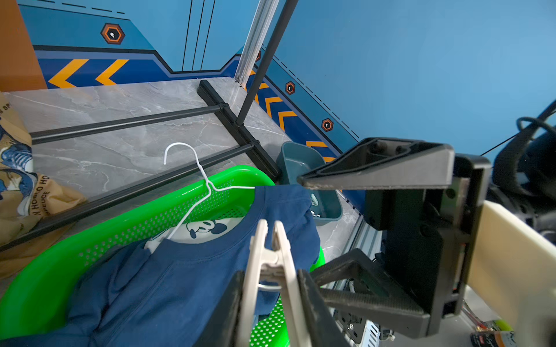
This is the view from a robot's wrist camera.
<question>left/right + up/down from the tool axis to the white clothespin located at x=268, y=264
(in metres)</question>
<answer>left by 0.002 metres; up by 0.010 metres</answer>
